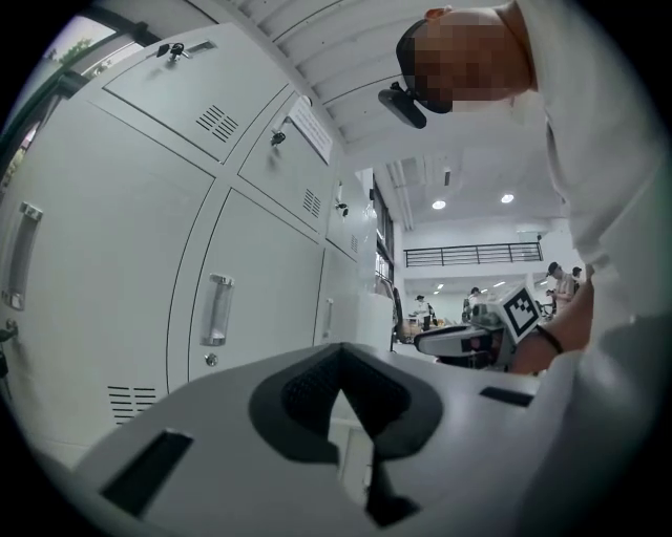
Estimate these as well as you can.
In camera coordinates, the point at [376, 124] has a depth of 1249 mm.
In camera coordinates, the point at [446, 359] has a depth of 196 mm.
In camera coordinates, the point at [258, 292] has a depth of 270 mm.
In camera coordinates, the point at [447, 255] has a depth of 5625 mm.
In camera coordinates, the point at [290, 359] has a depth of 82 mm.
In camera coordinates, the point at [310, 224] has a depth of 410 mm.
